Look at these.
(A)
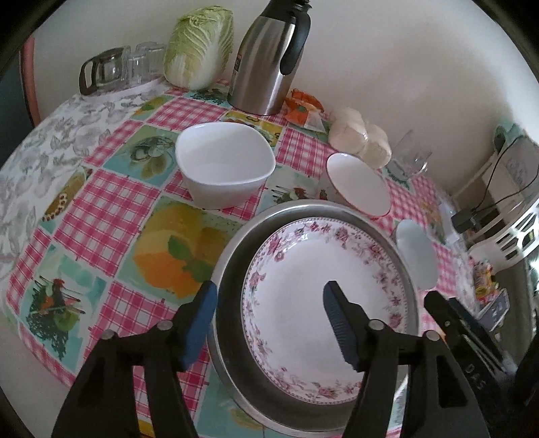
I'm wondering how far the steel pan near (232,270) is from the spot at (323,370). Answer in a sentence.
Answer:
They're about 12.3 cm apart.
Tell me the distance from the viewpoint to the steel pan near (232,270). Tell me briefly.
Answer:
Looks like 15.5 cm.
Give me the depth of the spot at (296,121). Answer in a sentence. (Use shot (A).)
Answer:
The spot at (296,121) sits about 37.2 cm away.
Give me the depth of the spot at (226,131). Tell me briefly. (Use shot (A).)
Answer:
Somewhere near 24.1 cm.
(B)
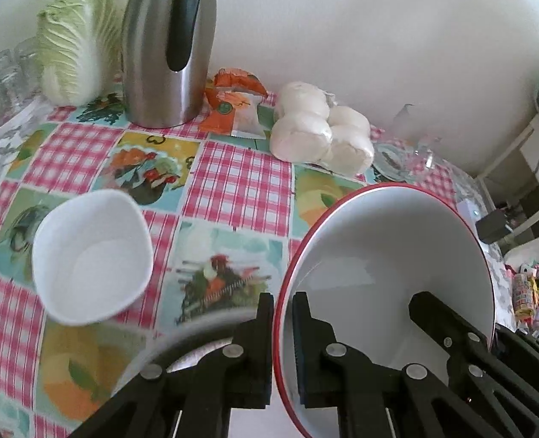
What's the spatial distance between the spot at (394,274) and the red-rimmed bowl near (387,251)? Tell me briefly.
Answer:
Looks like 1.7 cm.
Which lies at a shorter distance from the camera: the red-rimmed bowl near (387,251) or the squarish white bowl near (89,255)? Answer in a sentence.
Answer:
That's the red-rimmed bowl.
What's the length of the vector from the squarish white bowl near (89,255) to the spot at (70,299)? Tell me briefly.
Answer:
Approximately 5.0 cm.
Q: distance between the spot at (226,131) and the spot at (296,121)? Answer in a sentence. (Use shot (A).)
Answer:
It's about 19.3 cm.
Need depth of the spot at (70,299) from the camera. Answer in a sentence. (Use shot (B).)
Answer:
I'd estimate 18.9 cm.
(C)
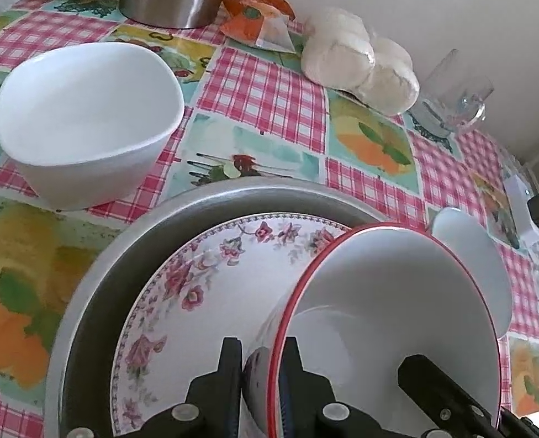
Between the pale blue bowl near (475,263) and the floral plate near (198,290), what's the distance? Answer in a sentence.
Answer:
I get 24.6 cm.
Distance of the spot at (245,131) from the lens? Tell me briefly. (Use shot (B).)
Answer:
Maybe 33.8 cm.
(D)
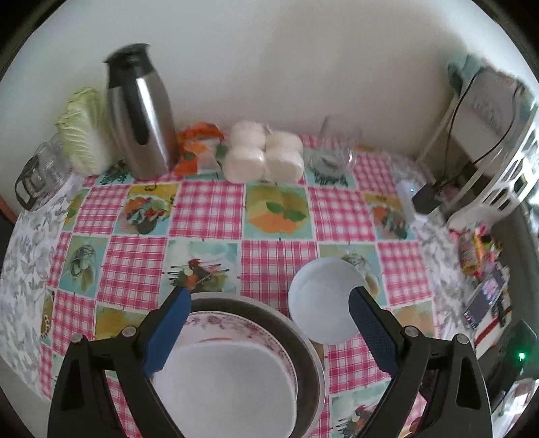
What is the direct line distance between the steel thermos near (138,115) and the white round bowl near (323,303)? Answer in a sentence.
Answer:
They're about 37.2 cm apart.
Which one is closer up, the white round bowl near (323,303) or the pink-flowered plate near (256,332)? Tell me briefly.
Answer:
The pink-flowered plate.
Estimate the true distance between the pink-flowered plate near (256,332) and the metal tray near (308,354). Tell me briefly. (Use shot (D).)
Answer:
Looks like 6.4 cm.
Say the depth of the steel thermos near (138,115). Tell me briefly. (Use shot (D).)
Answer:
21.6 cm, roughly.
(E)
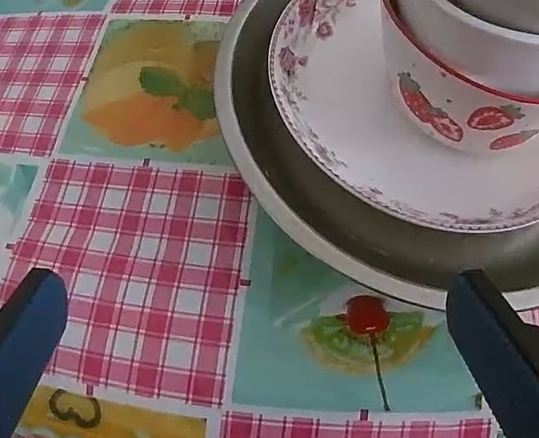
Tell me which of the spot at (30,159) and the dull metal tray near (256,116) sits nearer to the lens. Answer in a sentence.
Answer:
Pretty sure it's the dull metal tray near (256,116).
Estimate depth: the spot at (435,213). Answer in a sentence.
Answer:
The depth is 20.0 cm.
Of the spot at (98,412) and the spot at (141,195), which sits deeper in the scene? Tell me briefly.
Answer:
the spot at (141,195)
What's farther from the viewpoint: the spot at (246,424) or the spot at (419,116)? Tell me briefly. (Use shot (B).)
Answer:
Farther: the spot at (419,116)
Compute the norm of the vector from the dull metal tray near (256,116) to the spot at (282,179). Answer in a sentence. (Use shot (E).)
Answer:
I'd say 3.3 cm.
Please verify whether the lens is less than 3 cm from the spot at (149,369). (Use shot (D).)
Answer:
Nope.
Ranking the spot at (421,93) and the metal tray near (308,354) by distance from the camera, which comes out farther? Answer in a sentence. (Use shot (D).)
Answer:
I'd go with the spot at (421,93).
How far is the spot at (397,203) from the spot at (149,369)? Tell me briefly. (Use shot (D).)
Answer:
Approximately 51.0 cm.
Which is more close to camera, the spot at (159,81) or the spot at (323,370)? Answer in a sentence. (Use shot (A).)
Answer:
That's the spot at (323,370).
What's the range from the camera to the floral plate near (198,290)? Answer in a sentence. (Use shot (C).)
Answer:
It's roughly 15.3 cm from the lens.
